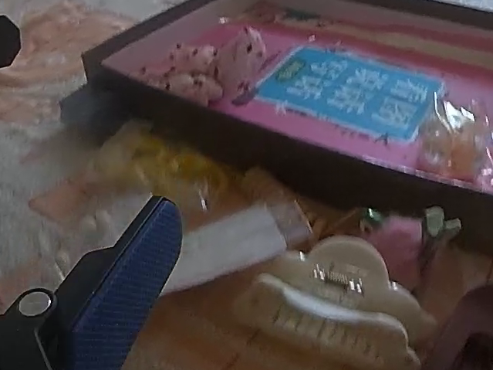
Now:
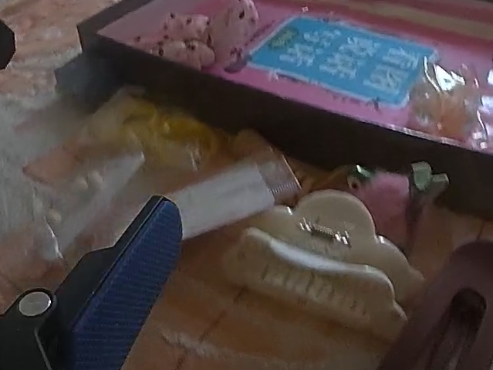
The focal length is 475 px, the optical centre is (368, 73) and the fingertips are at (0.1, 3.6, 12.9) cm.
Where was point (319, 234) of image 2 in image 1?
[333, 282]
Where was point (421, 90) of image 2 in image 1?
[431, 127]
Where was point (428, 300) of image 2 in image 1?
[441, 344]
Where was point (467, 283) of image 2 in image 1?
[479, 328]
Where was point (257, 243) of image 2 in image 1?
[269, 290]
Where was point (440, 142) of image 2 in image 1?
[452, 185]
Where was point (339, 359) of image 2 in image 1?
out of view
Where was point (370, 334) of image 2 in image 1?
out of view
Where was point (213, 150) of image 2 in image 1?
[222, 188]
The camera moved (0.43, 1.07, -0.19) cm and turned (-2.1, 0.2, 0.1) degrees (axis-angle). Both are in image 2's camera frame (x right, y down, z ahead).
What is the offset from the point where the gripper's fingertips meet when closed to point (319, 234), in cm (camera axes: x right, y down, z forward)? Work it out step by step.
Match in image 1: (333, 282)
Lens distortion: too large to triangulate
Depth ≈ 15.7 cm
Right of the camera ≈ -1.7 cm
Down from the camera ≈ 5.6 cm
From the fingertips = (right, down, depth) − fingertips = (-1.7, 5.6, 15.7) − (0.1, 3.6, 12.9) = (-1.8, 2.0, 2.8) cm
Is that point where the fingertips would close? no
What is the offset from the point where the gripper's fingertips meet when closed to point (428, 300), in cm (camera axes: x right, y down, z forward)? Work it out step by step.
Match in image 1: (441, 344)
Lens distortion: too large to triangulate
Depth ≈ 14.8 cm
Right of the camera ≈ 2.0 cm
Down from the camera ≈ 7.7 cm
From the fingertips = (right, down, depth) − fingertips = (2.0, 7.7, 14.8) − (0.1, 3.6, 12.9) = (1.9, 4.1, 1.9) cm
Is that point where the fingertips would close? no
